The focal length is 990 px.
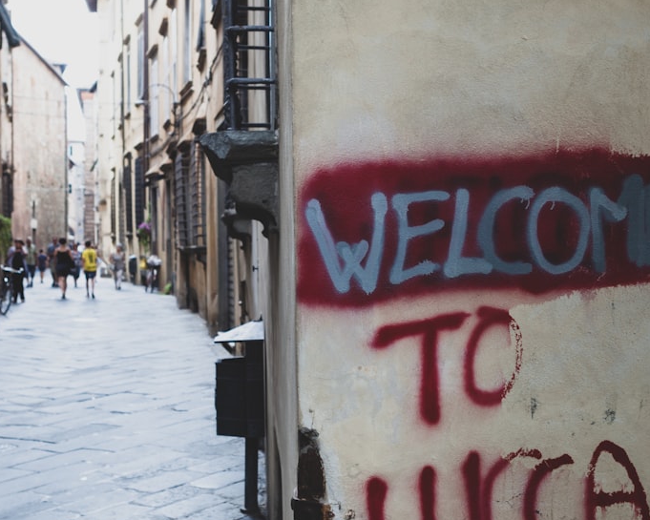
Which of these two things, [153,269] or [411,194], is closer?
[411,194]

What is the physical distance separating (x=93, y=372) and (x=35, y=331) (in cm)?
528

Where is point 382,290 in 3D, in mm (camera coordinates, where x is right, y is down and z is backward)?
(142, 76, -2488)

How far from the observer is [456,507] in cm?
252

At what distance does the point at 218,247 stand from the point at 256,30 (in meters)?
10.2

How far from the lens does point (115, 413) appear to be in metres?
8.01

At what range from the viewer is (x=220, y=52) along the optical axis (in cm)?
1160

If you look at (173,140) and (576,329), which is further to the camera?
(173,140)

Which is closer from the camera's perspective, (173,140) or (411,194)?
(411,194)

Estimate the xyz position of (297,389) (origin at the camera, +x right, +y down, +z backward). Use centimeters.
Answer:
(-7, 32, -244)

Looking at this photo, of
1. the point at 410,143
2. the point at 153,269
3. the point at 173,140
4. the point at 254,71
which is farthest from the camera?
the point at 153,269

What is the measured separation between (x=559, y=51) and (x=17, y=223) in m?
35.8

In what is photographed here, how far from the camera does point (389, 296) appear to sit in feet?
8.17

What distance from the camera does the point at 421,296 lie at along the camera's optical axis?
2.51m

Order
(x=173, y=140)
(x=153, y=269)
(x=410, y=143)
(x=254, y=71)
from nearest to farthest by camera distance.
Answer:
(x=410, y=143) → (x=254, y=71) → (x=173, y=140) → (x=153, y=269)

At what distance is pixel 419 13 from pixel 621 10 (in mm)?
549

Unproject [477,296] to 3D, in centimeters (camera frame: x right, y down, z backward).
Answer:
(39, 9, -255)

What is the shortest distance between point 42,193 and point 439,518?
4159cm

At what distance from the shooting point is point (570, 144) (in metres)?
2.60

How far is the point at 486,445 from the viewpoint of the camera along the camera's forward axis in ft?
8.33

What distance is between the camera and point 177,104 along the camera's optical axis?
61.0 ft

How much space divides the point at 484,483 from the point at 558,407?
27 cm

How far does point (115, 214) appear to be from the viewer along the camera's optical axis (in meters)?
37.5
